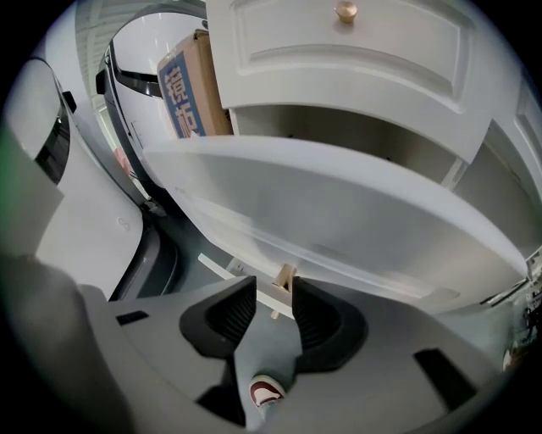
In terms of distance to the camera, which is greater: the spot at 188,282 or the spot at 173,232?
spot at 173,232
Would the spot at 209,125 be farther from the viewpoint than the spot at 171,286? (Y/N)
N
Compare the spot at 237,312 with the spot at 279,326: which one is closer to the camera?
spot at 237,312
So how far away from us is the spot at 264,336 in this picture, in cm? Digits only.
35.9
